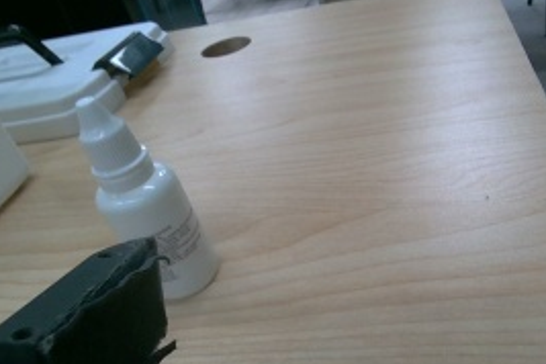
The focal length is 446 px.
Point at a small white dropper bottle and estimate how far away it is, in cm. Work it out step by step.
Pixel: (148, 205)
Endpoints: (75, 108), (205, 284)
Size in the image = √((205 - 75)² + (284 - 108)²) = 219 px
Real size ≈ 8.1 cm
Depth = focal length · real size / size in the image = 446 · 8.1 / 219 = 16.5 cm
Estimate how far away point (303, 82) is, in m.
0.328
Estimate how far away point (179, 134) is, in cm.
30.6
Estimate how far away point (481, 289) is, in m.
0.160
